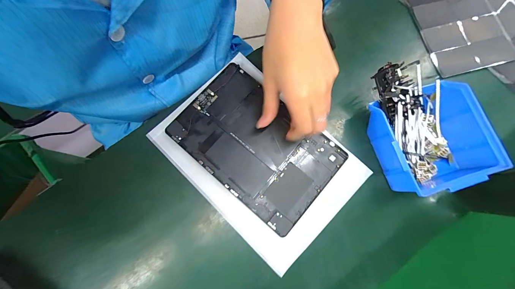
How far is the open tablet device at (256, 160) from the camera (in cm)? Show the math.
Opposite edges: (197, 97), (316, 198)
True size ≈ 24.0 cm
Size in pixels = √((316 - 197)² + (198 - 97)²) = 156 px
Focal length ≈ 220 px
Distance from the camera = focal length · true size / size in pixels = 220 · 24.0 / 156 = 33.8 cm
